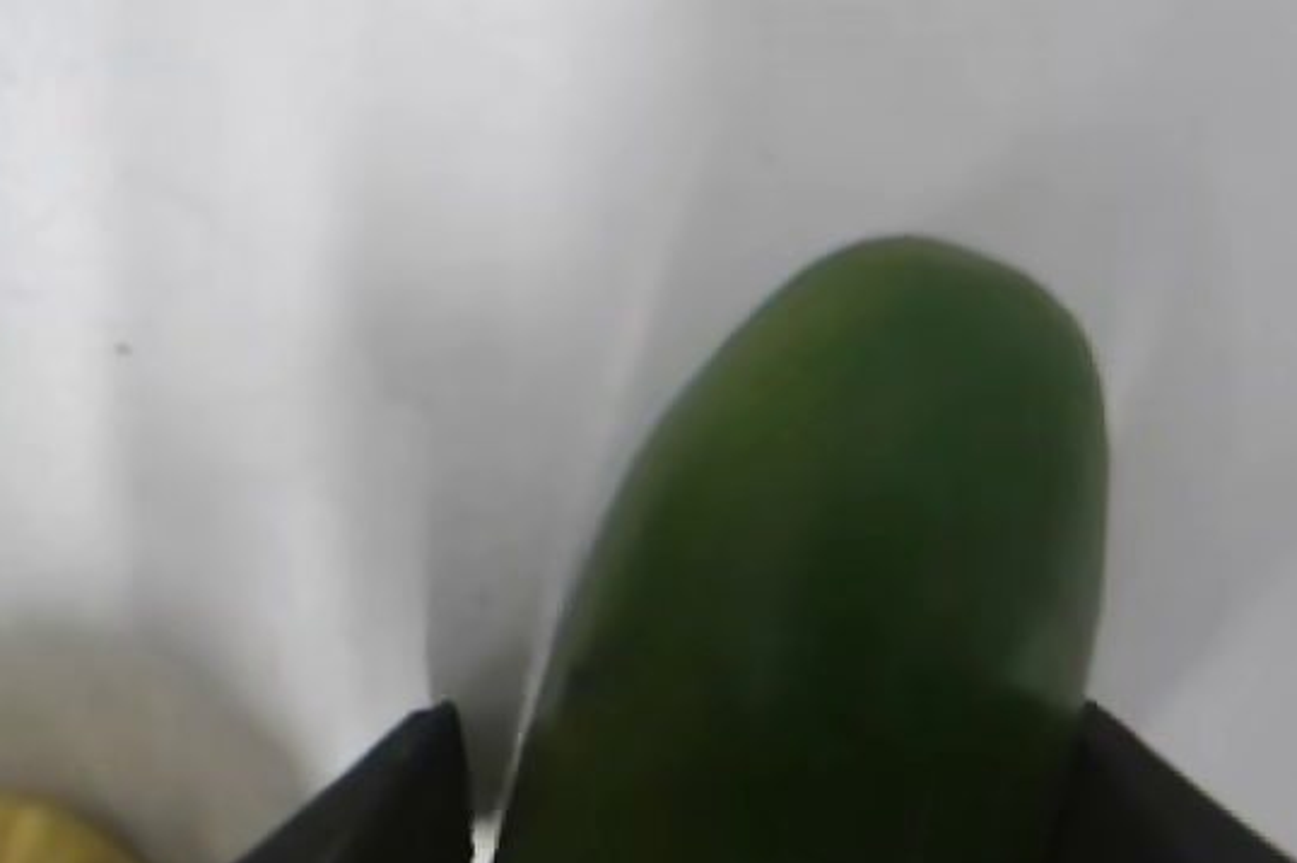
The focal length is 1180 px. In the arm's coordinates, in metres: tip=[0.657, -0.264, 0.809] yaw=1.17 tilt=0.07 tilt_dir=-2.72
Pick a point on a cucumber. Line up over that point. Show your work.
Cucumber: at (811, 726)
Spot straight below the gripper: (743, 783)
Gap right in the image ≈ 0.005 m
Gap up in the image ≈ 0.018 m
Image right, in the arm's axes = (cos(yaw), sin(yaw)) = (cos(1.17), sin(1.17)) = (0.390, 0.921)
Image up, in the arm's axes = (-sin(yaw), cos(yaw)) = (-0.921, 0.390)
Move = gap right × image right + gap up × image up = 0.005 × (0.390, 0.921) + 0.018 × (-0.921, 0.390) = (-0.015, 0.012) m
New position = tip + move = (0.657, -0.264) + (-0.015, 0.012) = (0.642, -0.252) m
Distance to move = √((-0.015)² + 0.012²) = 0.019 m
Lined up before moving (within 0.02 m)? 0.019 < 0.02, so yes
